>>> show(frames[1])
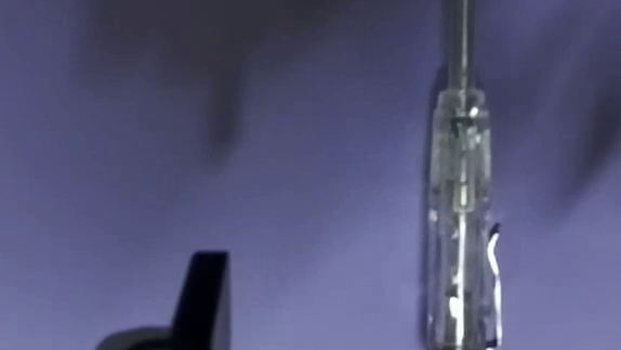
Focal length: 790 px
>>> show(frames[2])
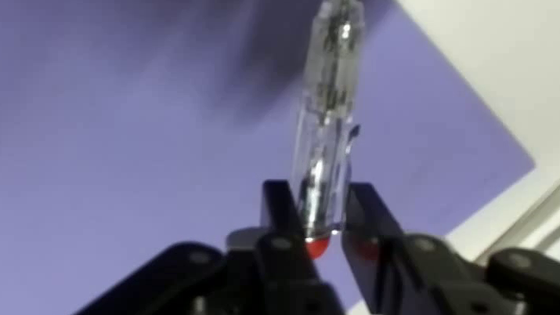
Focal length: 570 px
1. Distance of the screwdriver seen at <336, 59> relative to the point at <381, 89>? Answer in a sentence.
The distance of the point at <381, 89> from the screwdriver seen at <336, 59> is about 0.079 m.
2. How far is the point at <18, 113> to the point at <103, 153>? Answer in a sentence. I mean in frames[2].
In the real scene, the point at <18, 113> and the point at <103, 153> are separated by 0.036 m, point to point.
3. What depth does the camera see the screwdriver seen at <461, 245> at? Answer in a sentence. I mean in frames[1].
The screwdriver seen at <461, 245> sits 0.205 m from the camera.
